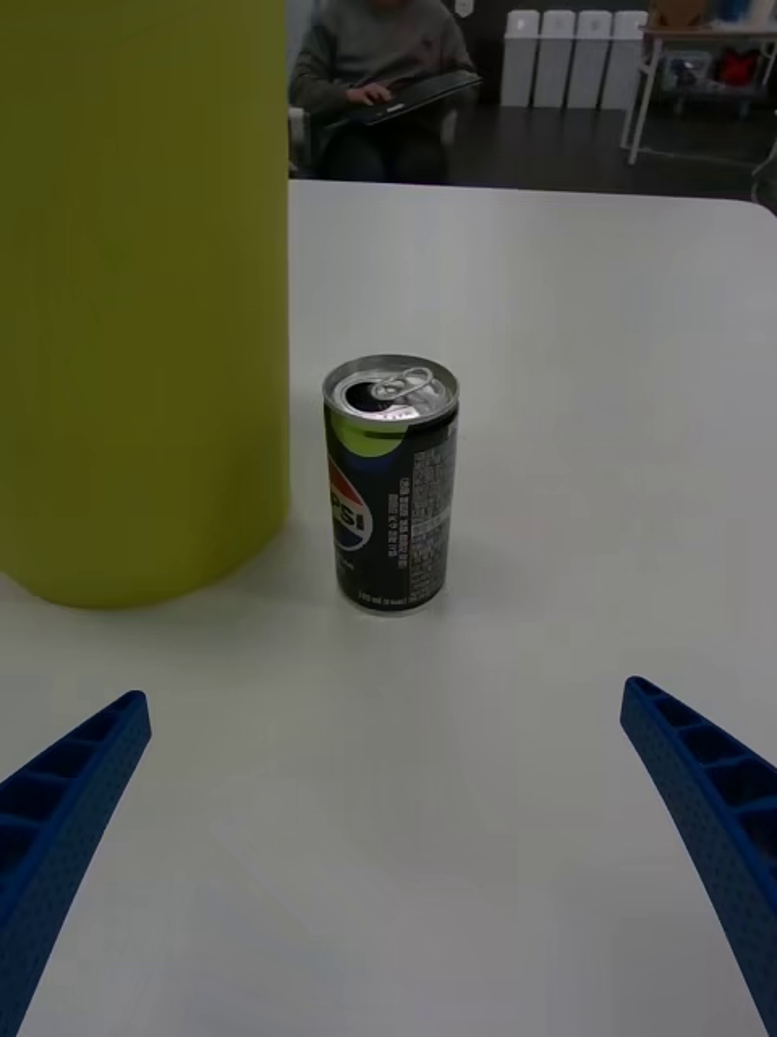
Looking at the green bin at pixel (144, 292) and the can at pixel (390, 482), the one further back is the can.
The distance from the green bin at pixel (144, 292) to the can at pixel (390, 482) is 10.6 centimetres.
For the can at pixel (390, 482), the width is 5.0 centimetres.
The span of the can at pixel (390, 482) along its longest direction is 11.1 centimetres.
